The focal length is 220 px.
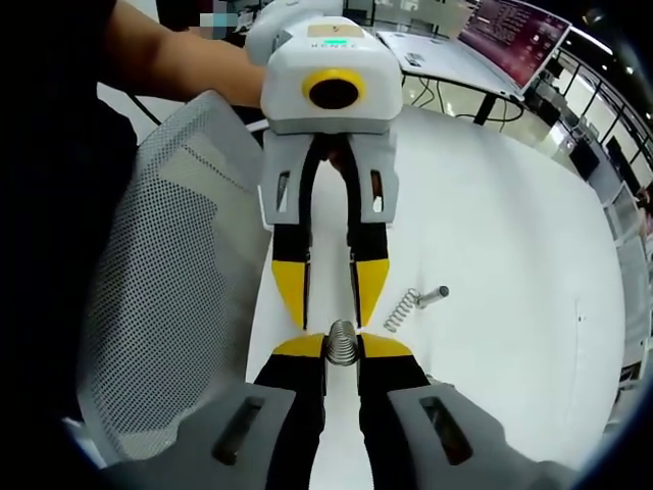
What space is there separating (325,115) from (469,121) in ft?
1.69

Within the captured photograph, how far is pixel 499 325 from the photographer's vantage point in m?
0.20

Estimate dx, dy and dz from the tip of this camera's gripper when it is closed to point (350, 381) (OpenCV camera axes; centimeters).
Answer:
(1.2, 7.8, 6.1)

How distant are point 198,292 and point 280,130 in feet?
0.57

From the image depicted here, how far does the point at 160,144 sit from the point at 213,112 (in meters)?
0.07

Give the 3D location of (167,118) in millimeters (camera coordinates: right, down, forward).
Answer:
(-157, -117, 133)

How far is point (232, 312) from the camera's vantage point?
0.22 m

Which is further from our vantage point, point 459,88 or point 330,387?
point 459,88

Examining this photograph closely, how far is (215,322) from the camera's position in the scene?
0.20 meters

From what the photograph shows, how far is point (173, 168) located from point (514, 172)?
576 mm

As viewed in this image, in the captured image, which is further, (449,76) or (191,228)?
(449,76)

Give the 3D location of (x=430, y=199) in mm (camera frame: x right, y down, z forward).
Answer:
(137, -62, 285)

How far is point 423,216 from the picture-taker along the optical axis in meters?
0.27

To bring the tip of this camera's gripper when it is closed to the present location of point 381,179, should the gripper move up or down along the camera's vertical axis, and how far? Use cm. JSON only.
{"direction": "up", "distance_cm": 10.0}

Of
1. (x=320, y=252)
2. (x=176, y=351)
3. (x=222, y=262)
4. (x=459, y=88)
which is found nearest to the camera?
(x=176, y=351)

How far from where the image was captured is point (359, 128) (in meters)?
0.11

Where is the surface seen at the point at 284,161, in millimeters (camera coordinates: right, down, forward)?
(-30, -48, 120)

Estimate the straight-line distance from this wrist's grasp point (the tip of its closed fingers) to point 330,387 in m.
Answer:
0.10

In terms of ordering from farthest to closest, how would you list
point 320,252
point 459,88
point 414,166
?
point 459,88 > point 414,166 > point 320,252

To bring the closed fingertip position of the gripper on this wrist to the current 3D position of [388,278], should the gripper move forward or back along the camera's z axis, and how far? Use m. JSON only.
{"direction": "forward", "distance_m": 0.110}

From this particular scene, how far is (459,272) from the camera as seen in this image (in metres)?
0.24

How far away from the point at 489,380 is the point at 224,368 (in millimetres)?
318

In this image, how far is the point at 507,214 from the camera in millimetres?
279

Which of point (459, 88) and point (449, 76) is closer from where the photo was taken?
point (449, 76)

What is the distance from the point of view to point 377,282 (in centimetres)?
12.9

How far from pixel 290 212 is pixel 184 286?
14.0cm

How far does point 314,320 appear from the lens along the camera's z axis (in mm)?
216
